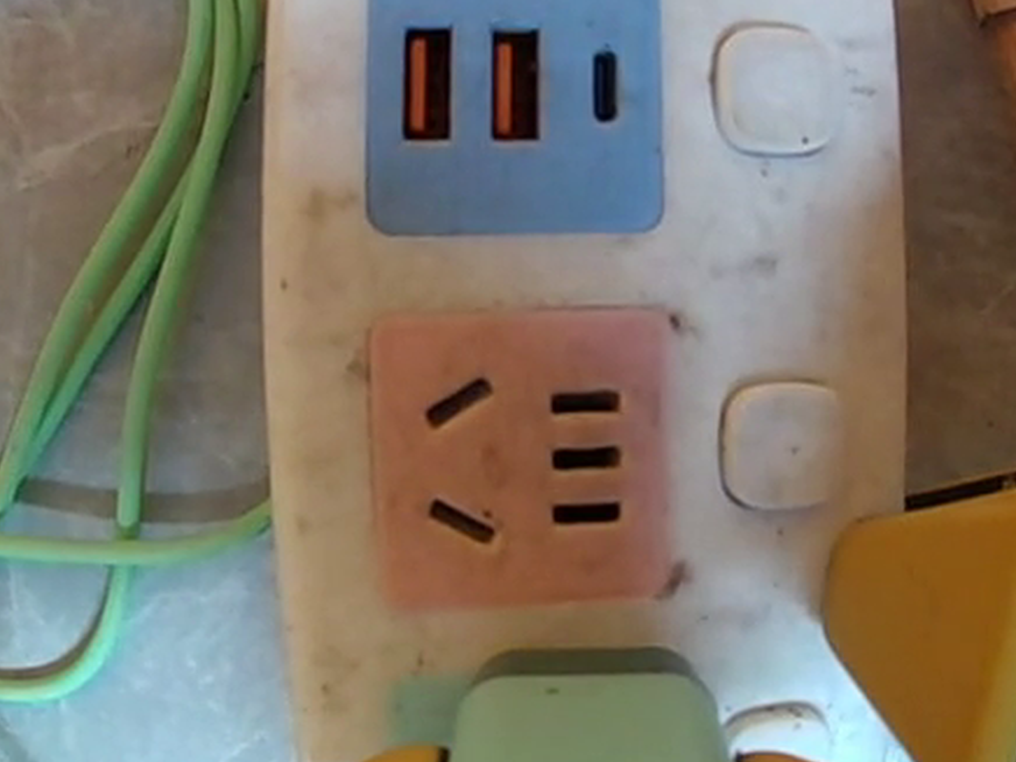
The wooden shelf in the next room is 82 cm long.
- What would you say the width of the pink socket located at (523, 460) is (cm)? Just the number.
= 3.3
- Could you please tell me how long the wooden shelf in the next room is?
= 82 cm
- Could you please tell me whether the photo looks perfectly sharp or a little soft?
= A little soft
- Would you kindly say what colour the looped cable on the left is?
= The looped cable on the left is light green.
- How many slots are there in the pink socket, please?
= Five slots
